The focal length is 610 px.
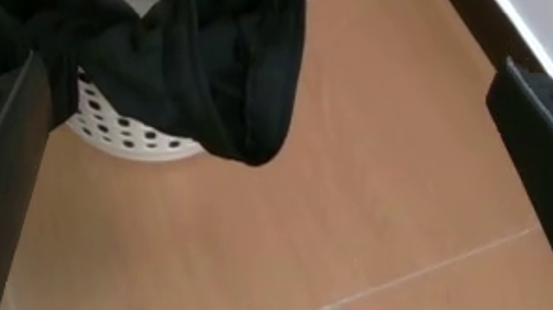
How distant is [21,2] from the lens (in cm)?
59.9

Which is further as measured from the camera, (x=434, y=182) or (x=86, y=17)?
(x=434, y=182)

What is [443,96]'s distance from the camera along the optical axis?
99.8cm

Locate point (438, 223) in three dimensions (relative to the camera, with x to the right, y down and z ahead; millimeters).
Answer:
(230, 96, 900)

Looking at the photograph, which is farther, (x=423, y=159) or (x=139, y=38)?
(x=423, y=159)

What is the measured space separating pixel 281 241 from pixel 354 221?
0.110 metres

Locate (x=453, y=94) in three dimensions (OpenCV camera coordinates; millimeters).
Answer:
(284, -99, 1002)

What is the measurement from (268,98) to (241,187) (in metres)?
0.354

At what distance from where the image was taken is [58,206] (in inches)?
33.51

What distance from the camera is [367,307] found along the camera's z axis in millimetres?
835

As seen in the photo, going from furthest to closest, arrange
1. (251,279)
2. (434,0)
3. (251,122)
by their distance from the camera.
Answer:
(434,0)
(251,279)
(251,122)

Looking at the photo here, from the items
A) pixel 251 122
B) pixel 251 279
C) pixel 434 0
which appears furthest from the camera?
pixel 434 0

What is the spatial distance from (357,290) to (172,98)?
0.417m

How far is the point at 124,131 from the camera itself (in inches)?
30.43

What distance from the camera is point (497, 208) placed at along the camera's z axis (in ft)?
3.023

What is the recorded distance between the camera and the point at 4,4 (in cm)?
59.7

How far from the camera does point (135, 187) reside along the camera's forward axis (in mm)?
879

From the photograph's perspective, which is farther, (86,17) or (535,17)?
(535,17)

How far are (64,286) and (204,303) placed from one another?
0.618 ft

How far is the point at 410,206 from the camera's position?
35.68 inches

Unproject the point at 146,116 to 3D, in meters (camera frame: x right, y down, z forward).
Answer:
(-0.126, -0.037, 0.584)

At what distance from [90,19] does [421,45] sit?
2.018ft

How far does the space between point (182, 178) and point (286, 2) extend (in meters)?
0.403
